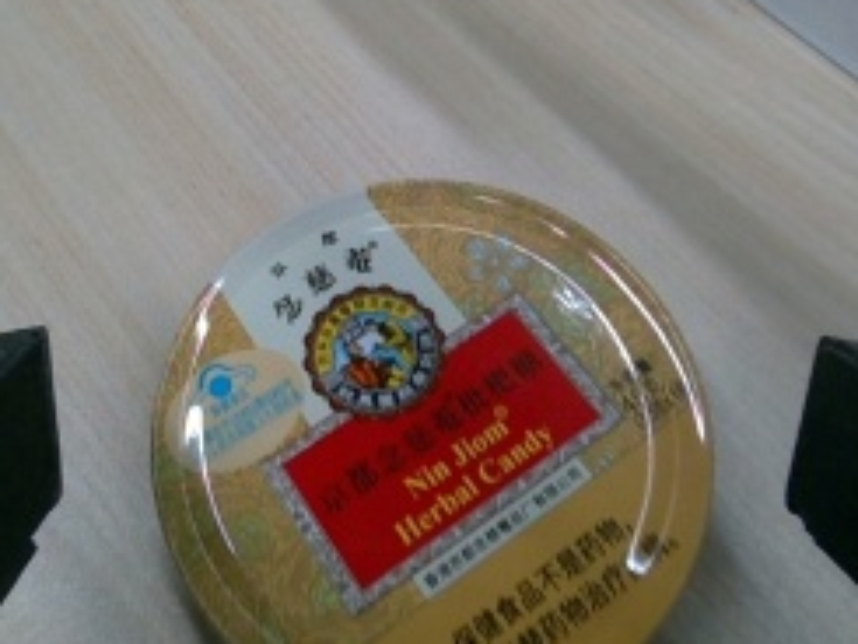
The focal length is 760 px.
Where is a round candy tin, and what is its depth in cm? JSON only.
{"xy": [432, 453], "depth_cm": 9.4}
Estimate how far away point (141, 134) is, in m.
0.143
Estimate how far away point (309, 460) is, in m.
0.094
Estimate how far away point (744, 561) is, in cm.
10.8
